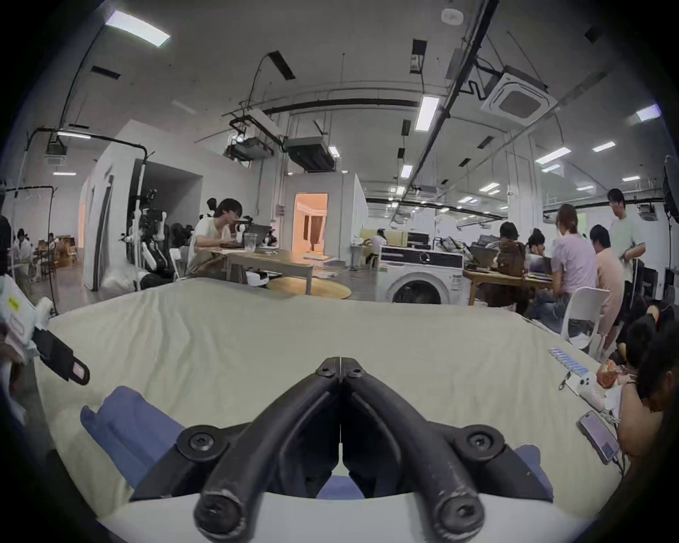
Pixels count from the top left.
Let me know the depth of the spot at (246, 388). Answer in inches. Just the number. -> 12.5
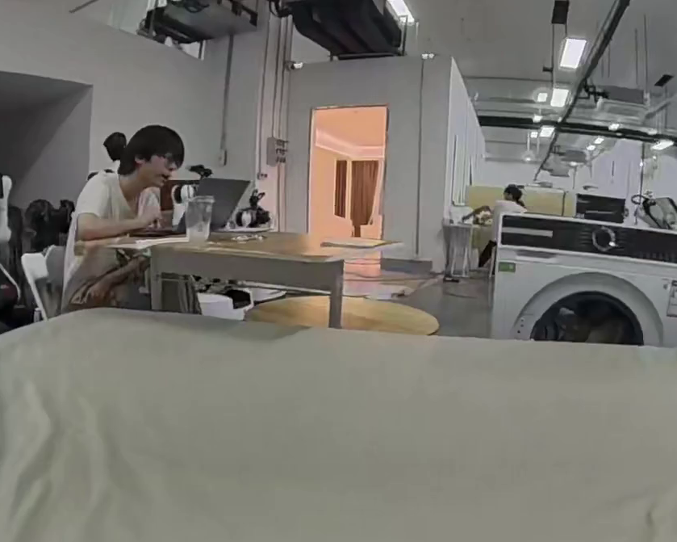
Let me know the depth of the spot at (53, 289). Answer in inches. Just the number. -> 75.2
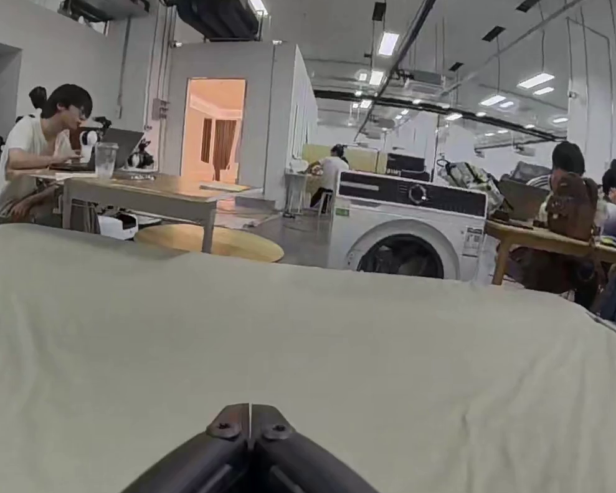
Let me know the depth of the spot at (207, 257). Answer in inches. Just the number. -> 38.4
